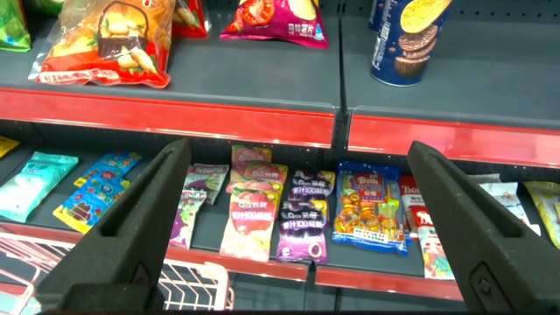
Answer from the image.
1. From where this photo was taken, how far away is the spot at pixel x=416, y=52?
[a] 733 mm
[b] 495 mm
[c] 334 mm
c
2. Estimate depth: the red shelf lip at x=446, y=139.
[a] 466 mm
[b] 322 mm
b
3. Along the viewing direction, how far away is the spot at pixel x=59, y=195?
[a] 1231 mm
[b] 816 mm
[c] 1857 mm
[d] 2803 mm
b
